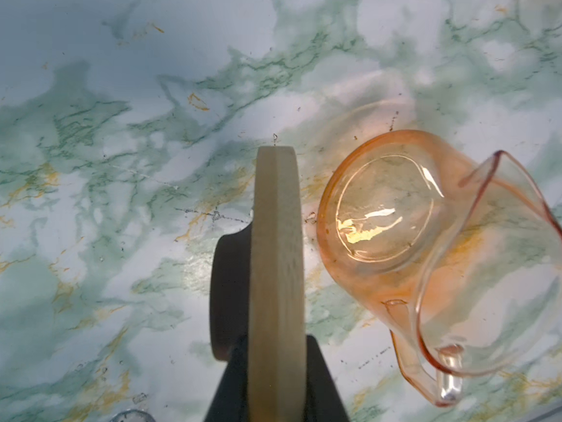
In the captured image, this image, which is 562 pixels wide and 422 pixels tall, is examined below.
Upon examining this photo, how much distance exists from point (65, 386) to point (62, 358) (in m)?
0.02

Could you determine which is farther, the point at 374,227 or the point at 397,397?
the point at 397,397

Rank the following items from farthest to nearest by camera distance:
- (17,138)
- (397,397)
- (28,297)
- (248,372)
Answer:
(397,397) > (28,297) > (17,138) > (248,372)

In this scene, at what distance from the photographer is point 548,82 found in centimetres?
21.3

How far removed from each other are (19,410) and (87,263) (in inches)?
3.85

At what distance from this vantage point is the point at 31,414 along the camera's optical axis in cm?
21.2

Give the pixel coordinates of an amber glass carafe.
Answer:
(439, 258)

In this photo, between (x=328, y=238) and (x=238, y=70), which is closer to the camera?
(x=238, y=70)

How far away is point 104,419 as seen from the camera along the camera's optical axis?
22.5 cm

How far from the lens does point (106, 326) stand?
20.3 centimetres

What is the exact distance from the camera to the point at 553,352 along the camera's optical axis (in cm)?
30.8

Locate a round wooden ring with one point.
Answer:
(276,223)

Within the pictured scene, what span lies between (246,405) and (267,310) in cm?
1.8

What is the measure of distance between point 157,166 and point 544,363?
0.36m

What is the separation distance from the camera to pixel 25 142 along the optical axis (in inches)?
6.20

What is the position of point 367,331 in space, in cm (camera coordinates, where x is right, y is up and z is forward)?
(6.3, -7.9, 25.1)

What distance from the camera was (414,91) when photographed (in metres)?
0.19

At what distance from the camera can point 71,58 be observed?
14.9 cm

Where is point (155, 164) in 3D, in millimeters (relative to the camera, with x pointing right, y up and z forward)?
(-68, 25, 175)
